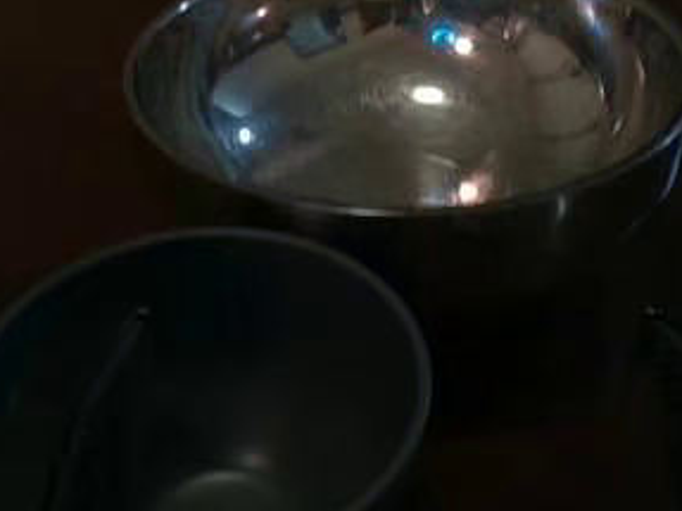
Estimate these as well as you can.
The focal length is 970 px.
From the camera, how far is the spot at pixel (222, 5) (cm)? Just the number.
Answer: 32.6
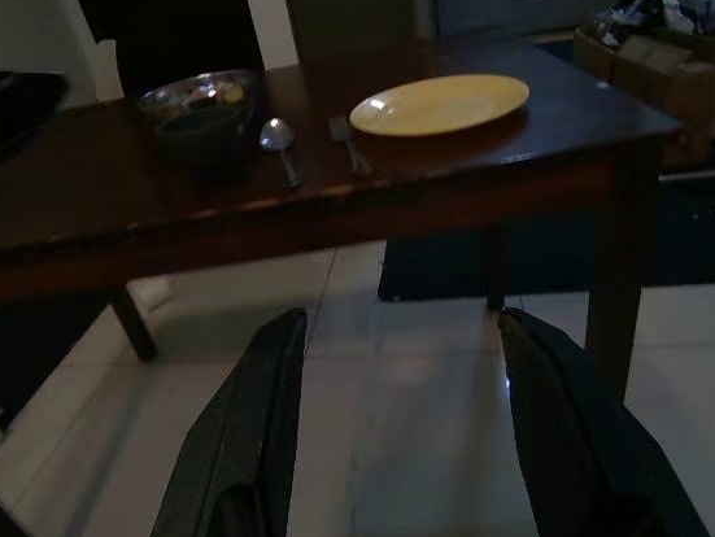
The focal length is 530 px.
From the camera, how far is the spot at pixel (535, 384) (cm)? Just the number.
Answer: 9.3
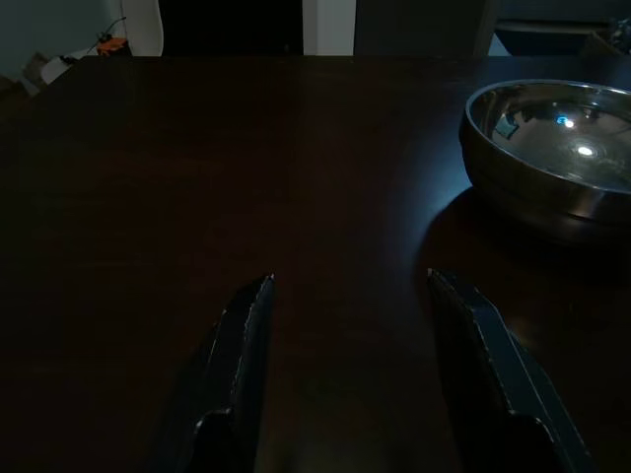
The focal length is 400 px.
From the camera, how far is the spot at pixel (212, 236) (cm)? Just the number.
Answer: 27.7
